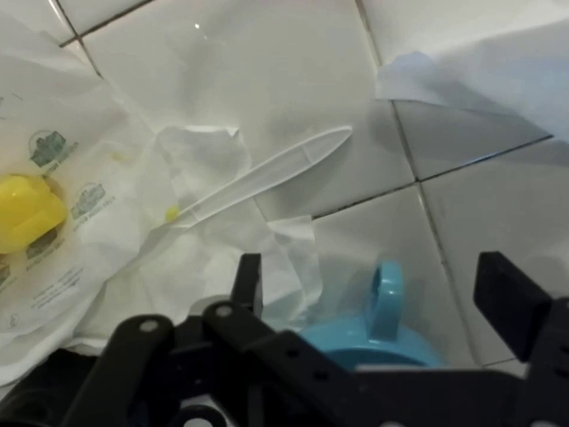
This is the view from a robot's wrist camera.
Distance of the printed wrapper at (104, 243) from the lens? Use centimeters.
19.9
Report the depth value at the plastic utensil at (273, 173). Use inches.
7.7
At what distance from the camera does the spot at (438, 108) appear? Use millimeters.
178
